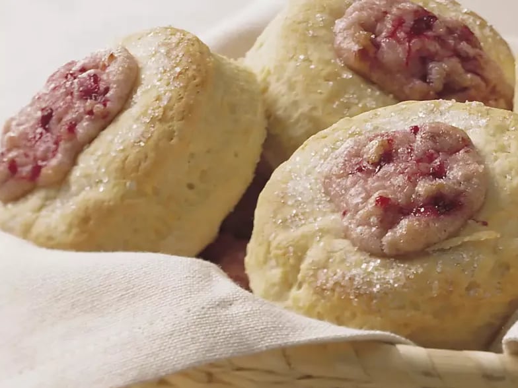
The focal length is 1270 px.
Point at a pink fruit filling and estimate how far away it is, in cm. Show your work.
Location: (406, 187)
Endpoints: (333, 203), (483, 168)
Size in the image = √((483 - 333)² + (203 - 168)²) = 154 px
True size ≈ 3.5 cm
Depth = focal length · true size / size in the image = 1270 · 3.5 / 154 = 28.9 cm
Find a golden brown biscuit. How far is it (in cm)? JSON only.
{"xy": [417, 224], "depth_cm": 27.9}
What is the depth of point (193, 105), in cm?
31.6
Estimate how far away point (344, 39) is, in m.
0.338
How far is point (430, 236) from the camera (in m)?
0.279
